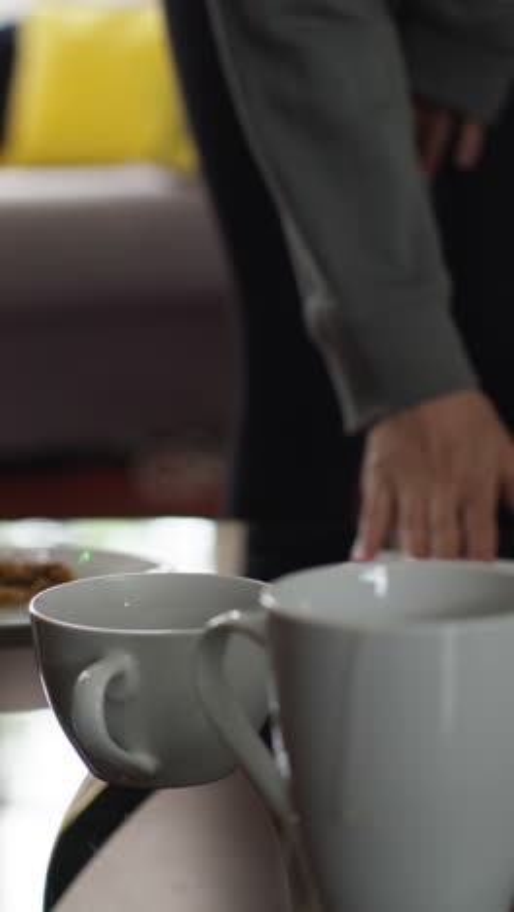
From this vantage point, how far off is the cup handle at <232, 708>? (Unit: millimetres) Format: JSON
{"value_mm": 797}
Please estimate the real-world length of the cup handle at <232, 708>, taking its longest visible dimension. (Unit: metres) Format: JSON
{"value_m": 0.077}
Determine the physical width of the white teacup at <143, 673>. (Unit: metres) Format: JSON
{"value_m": 0.092}
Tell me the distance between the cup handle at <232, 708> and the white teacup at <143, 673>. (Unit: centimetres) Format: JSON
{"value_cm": 5.7}
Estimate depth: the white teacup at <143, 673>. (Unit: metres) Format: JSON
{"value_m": 0.842}
